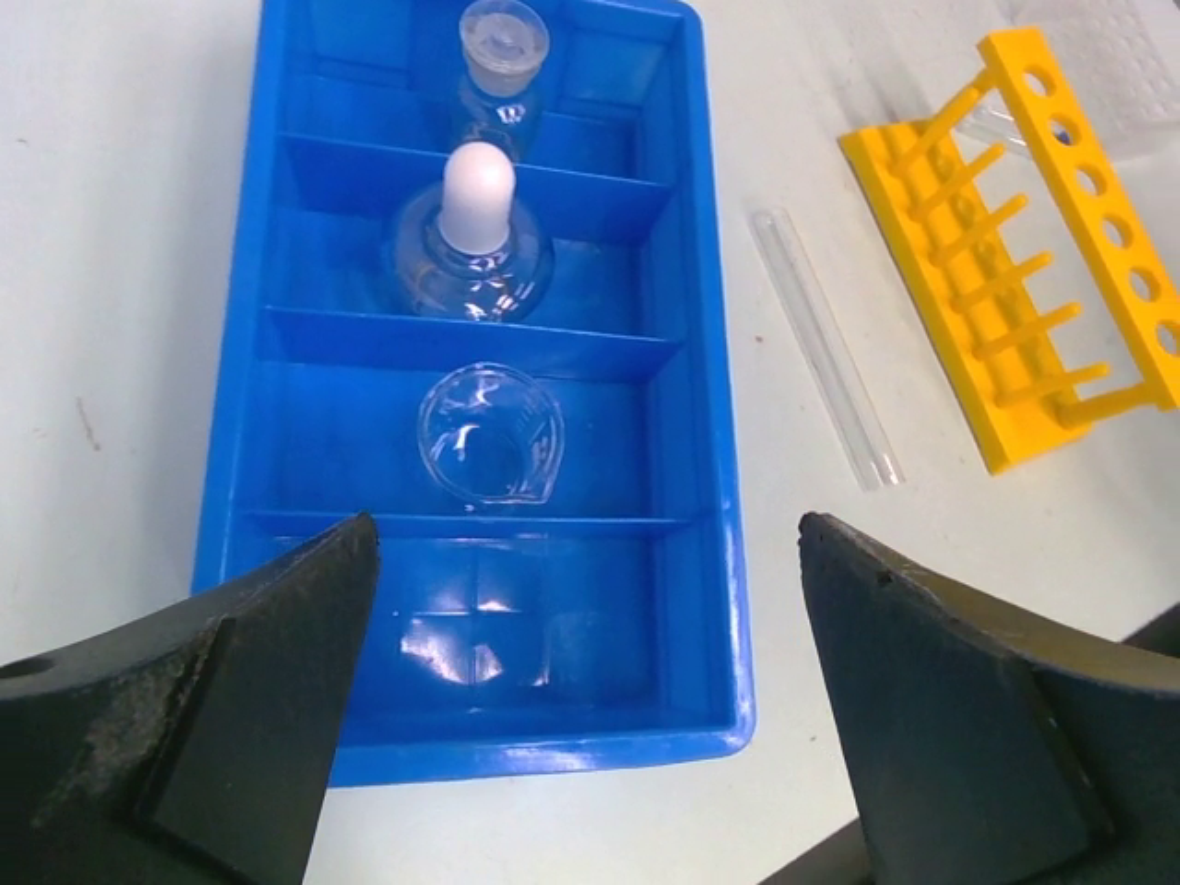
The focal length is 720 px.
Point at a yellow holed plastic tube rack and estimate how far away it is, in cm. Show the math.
Position in the image: (1026, 410)
Opposite edges: (953, 98), (1100, 418)
Apparent size = sqrt((1100 - 953)^2 + (418 - 98)^2) = 352 px
Real size ≈ 20.5 cm
Depth = focal length * real size / apparent size = 720 * 20.5 / 352 = 41.9 cm
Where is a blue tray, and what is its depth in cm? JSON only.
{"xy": [566, 635], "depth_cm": 34.1}
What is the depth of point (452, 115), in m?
0.359
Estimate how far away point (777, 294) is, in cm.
42.7
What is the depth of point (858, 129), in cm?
47.8
